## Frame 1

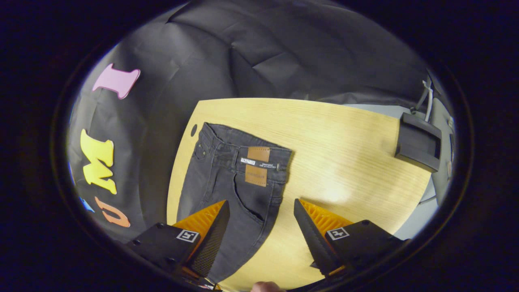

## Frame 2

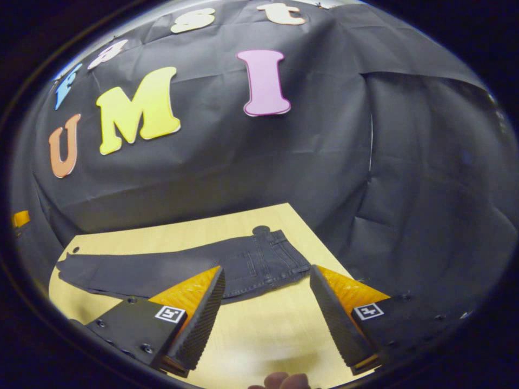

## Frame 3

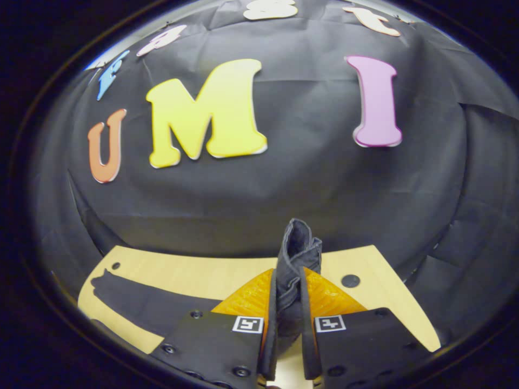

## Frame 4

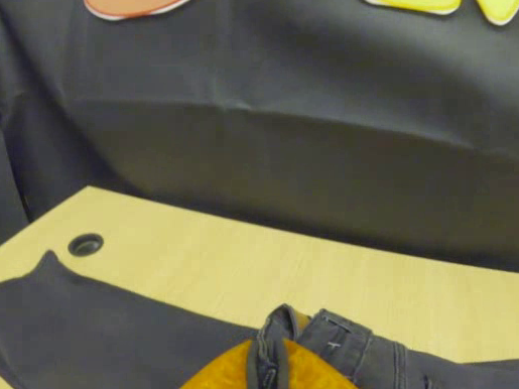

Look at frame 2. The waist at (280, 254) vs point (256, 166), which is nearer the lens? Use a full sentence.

Of the waist at (280, 254) and point (256, 166), the camera is closer to the waist at (280, 254).

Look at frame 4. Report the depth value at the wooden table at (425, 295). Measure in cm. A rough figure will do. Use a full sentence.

The camera's distance to the wooden table at (425, 295) comes out to 47 cm.

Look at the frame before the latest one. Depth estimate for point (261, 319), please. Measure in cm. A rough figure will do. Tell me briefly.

Point (261, 319) has a depth from the camera of 7 cm.

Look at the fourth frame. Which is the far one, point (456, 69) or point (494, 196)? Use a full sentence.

Out of point (456, 69) and point (494, 196), the one further from the camera is point (494, 196).

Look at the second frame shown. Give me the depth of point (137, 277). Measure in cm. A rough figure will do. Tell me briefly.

Point (137, 277) has a depth from the camera of 32 cm.

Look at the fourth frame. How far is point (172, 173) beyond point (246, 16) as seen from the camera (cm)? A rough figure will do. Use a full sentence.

From the camera, point (172, 173) is more distant than point (246, 16) by 18 cm.

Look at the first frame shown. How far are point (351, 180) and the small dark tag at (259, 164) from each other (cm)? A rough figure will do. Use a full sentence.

Taking depth into account, point (351, 180) and the small dark tag at (259, 164) are 14 cm apart.

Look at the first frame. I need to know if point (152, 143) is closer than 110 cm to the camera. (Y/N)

Y

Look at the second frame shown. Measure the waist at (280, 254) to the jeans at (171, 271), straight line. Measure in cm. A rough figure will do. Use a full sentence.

The vector from the waist at (280, 254) to the jeans at (171, 271) has a length of 28 cm.

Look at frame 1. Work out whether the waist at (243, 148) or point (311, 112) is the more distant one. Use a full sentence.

Of the pair the waist at (243, 148) and point (311, 112), the one farther out is the waist at (243, 148).

